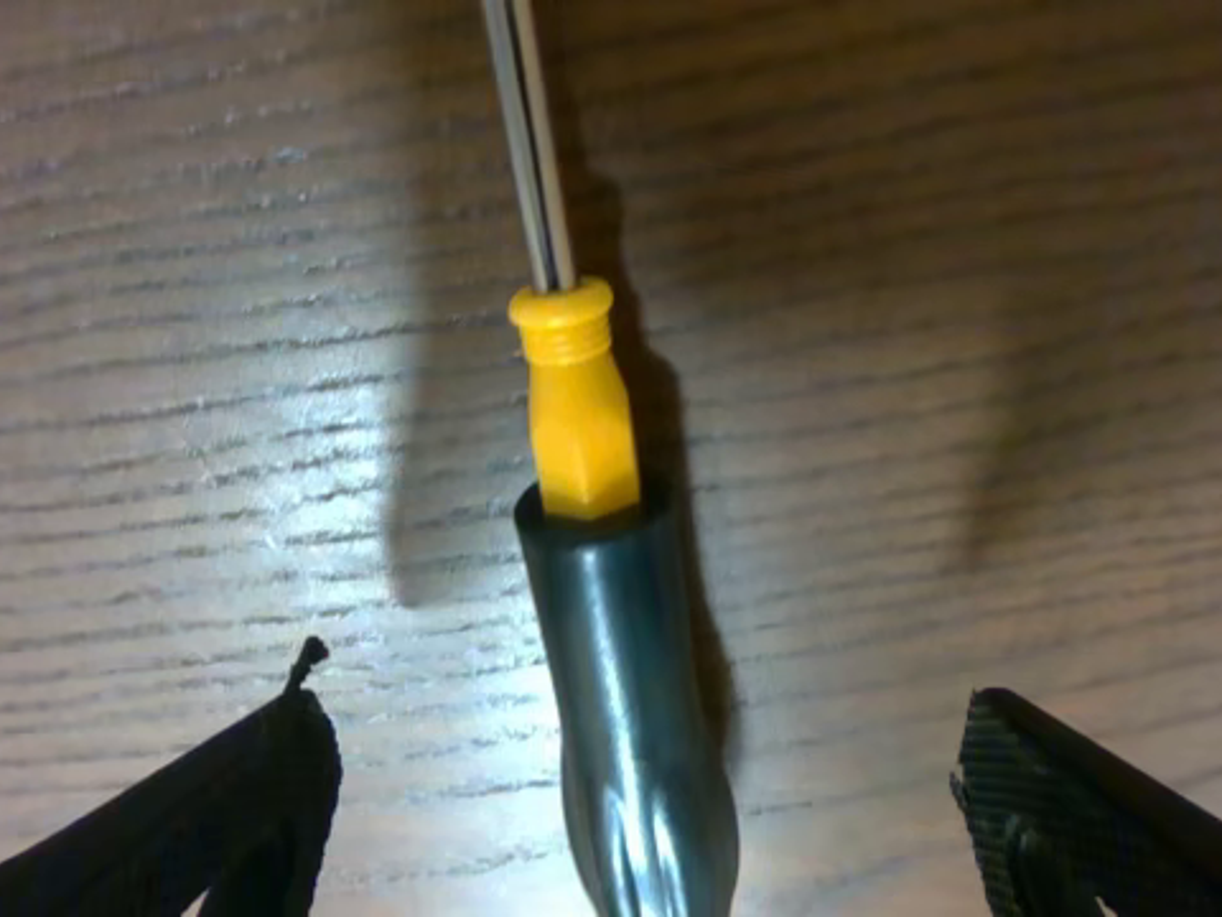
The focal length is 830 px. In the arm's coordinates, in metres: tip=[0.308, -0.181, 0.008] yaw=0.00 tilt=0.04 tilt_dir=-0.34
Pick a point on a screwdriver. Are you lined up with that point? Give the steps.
Screwdriver: at (653, 826)
Going straight down, the gripper lands at: (639, 729)
Error right in the picture ≈ 0.002 m
Error up in the picture ≈ -0.014 m
Picture right, in the arm's axes = (cos(yaw), sin(yaw)) = (cos(0.00), sin(0.00)) = (1.000, 0.000)
Picture up, in the arm's axes = (-sin(yaw), cos(yaw)) = (0.000, 1.000)
Move = error right × picture right + error up × picture up = 0.002 × (1.000, 0.000) + (-0.014) × (0.000, 1.000) = (0.002, -0.014) m
Goal = tip + move = (0.308, -0.181) + (0.002, -0.014) = (0.310, -0.195) m
Distance to move = √(0.002² + (-0.014)²) = 0.014 m
Lined up (within 0.02 m)? 0.014 < 0.02, so yes
